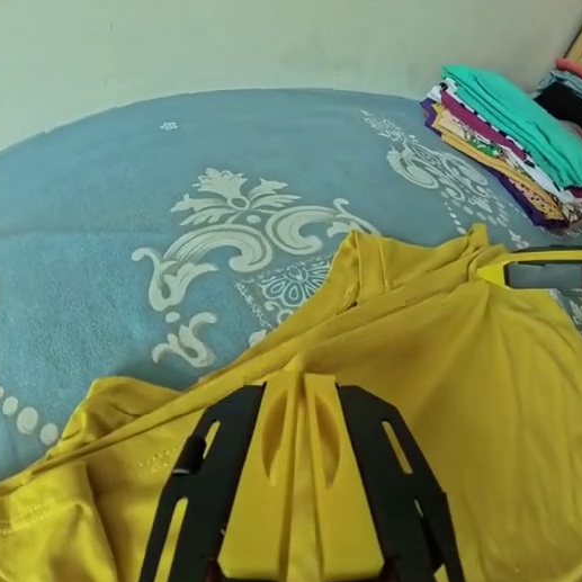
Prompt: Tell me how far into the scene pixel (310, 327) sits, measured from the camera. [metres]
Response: Somewhere near 0.372 metres.

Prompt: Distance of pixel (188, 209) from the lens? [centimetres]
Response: Pixel (188, 209) sits about 47.7 centimetres away.

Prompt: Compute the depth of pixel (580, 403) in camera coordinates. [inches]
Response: Around 14.2 inches.

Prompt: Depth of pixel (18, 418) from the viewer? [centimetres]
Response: Estimated at 25.3 centimetres.

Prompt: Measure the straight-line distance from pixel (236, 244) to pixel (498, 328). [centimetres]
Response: 40.2 centimetres or so.

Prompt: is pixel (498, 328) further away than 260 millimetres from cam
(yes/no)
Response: yes

